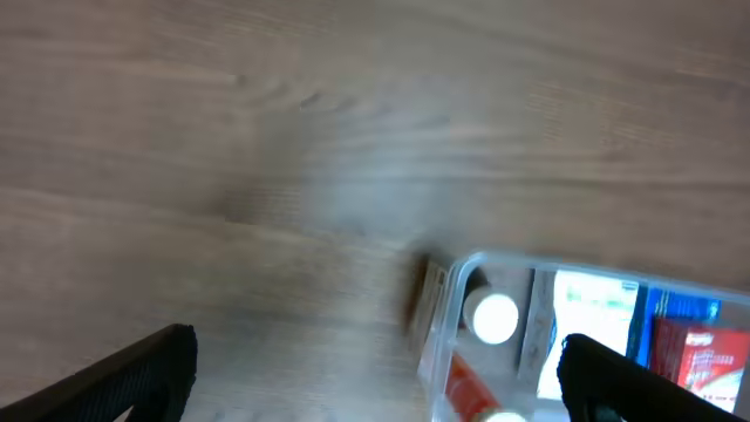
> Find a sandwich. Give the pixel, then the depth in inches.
No sandwich in view, so I can't say.
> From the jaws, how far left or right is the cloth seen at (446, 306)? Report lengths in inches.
No cloth in view, so I can't say.
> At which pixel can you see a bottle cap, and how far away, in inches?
(493, 317), 9.2 inches
